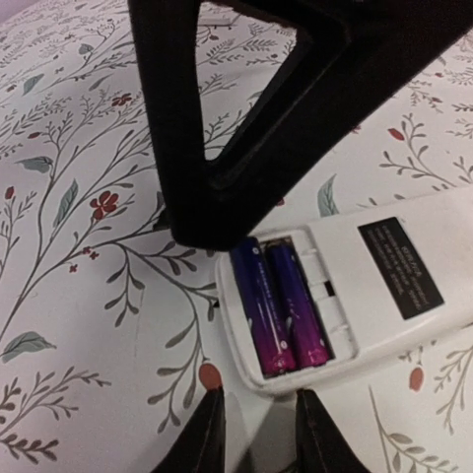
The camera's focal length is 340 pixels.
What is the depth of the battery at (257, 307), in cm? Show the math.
Actual size ≈ 1.0 cm
Edge pixels: (244, 311), (277, 302)
Size in pixels = √((277 − 244)² + (311 − 302)²) = 34 px
Depth = focal length × actual size / size in pixels = 340 × 1.0 / 34 = 10.0 cm
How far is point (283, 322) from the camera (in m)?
0.10
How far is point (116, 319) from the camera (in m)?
0.11
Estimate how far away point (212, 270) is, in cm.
12.5
